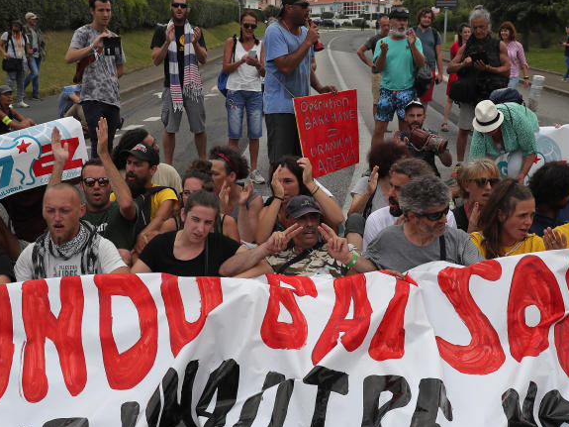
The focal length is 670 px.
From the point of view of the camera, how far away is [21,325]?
3608mm

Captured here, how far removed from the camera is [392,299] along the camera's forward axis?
11.9ft

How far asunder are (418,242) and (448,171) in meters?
5.26

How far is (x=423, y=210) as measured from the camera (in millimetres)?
3918

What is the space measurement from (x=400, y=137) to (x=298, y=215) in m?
2.62

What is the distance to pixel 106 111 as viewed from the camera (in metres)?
8.13

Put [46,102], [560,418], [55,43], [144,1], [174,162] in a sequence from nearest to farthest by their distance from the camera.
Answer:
[560,418]
[174,162]
[46,102]
[55,43]
[144,1]

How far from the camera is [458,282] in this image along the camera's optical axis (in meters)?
3.73

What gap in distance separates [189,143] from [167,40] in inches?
129

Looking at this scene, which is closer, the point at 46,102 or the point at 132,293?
the point at 132,293

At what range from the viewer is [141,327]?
3.61 metres

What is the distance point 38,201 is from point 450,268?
3.57 m

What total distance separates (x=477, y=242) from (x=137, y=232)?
255 cm

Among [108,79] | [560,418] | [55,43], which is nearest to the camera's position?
[560,418]

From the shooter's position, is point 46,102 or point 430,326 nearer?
point 430,326

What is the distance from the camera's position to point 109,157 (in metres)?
5.18

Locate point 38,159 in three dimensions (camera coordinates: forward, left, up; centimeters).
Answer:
(556, 200, 44)

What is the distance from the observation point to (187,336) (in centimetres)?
355

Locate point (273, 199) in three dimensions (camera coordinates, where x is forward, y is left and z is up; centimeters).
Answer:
(515, 8, 10)

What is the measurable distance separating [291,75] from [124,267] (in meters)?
3.41

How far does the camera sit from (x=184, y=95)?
832 cm

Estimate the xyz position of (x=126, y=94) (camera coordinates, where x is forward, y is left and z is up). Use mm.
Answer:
(18304, 4229, 3166)

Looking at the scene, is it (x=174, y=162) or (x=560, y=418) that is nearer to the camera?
(x=560, y=418)
